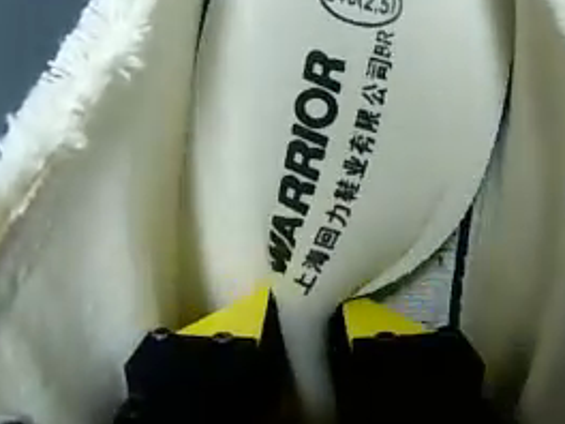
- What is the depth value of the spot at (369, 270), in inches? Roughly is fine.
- About 4 in
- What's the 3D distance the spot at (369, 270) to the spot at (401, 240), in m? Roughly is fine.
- About 0.01 m
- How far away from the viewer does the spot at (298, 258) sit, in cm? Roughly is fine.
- About 10 cm
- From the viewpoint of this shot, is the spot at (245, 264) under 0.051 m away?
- No
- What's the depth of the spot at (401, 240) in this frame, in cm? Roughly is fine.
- About 10 cm
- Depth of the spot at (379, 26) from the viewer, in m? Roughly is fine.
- About 0.08 m
